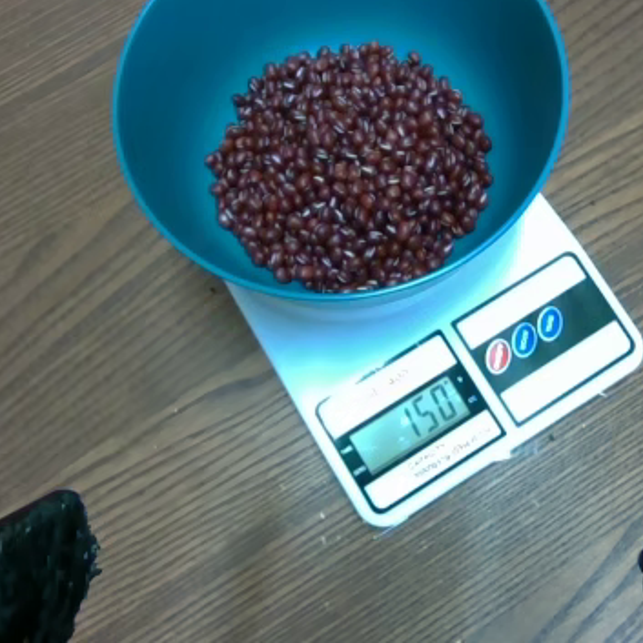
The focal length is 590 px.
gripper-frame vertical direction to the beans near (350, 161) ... up
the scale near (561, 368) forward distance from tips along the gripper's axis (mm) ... 161
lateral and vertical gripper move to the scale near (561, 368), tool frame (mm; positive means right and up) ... [83, -68]
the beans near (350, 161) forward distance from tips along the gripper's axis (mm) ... 187
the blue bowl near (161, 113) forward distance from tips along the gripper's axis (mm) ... 182
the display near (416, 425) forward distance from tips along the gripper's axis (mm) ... 146
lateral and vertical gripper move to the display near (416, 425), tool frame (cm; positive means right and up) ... [1.6, -8.8]
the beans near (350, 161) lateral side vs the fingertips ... left
